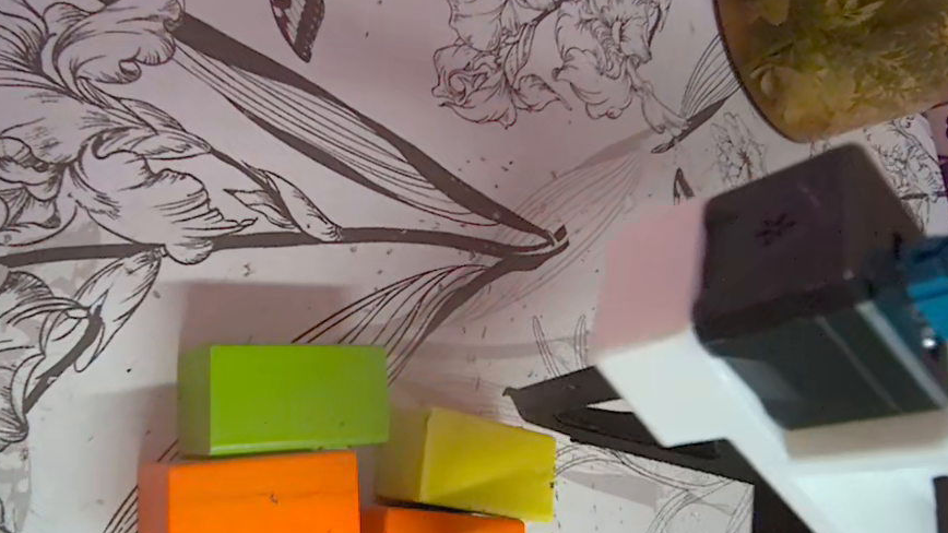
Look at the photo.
To put a marker next to the orange block seen at x=237, y=513 on the side farthest from the skewed yellow block seen at x=463, y=463, should it go on the right or left of the orange block seen at x=237, y=513 in the photo?

left

If arms enter from the left and right edges of the photo and the nearer arm always does the grasp, should the left arm take the green block seen at x=295, y=395?

yes

If you stuck a marker halfway between the skewed yellow block seen at x=463, y=463 and the orange block seen at x=237, y=513, which side of the marker would the orange block seen at x=237, y=513 be on, right or left?

left

